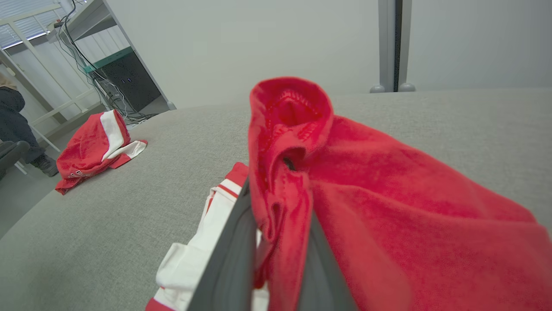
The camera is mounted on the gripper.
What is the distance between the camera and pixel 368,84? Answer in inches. About 23 inches.
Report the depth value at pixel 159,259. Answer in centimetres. About 20 centimetres.
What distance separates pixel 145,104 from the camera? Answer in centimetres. About 200 centimetres.
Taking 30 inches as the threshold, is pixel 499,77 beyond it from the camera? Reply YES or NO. NO.
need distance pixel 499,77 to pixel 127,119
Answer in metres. About 2.32 metres.
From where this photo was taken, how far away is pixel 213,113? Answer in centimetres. About 46 centimetres.
